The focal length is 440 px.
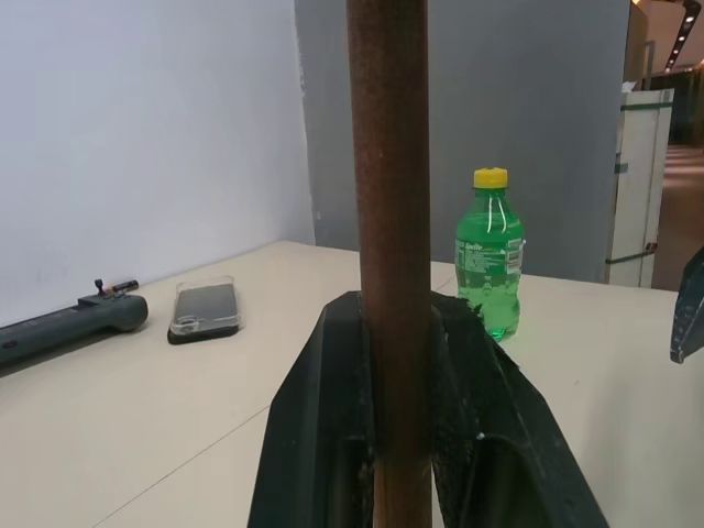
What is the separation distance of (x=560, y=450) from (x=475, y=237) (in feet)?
1.062

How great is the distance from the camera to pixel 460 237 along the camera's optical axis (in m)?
0.383

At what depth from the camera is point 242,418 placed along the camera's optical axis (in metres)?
0.315

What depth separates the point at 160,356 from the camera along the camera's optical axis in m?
0.423

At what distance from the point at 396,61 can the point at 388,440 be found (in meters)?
0.065

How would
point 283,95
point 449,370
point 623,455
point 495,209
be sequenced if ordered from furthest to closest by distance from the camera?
point 283,95 > point 495,209 > point 623,455 > point 449,370

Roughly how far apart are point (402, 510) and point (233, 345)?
1.231 ft

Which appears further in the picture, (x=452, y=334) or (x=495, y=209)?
(x=495, y=209)

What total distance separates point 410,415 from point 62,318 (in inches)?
19.36

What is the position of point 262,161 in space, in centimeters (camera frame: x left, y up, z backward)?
(16.5, 19.4, -79.9)

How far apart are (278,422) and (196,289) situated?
0.526m

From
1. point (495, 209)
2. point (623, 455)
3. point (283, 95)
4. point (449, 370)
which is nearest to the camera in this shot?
point (449, 370)

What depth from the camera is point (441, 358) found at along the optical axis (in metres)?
0.071

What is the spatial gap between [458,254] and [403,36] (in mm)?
337

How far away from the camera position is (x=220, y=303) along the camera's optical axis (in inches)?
19.94

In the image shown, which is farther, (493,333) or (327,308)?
(493,333)

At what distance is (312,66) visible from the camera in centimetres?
83.0

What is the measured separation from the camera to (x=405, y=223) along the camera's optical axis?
0.234 feet

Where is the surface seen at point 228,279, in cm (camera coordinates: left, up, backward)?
(16.6, -1.9, -58.2)

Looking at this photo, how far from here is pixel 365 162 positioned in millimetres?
70

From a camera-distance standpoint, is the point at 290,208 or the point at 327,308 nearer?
the point at 327,308

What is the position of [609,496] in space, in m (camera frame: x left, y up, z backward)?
(-0.133, -0.119, -0.220)

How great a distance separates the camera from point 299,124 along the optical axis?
2.830ft
